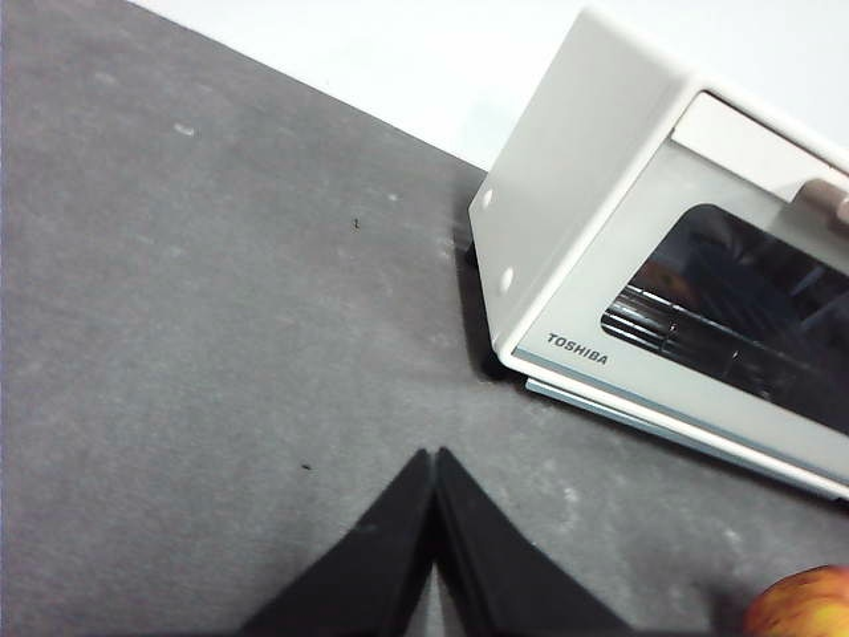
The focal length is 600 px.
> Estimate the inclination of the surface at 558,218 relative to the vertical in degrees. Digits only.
0
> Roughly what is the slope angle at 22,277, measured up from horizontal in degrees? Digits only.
0
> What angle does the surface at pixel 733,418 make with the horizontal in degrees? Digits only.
89
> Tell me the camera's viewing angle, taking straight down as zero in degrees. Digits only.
60
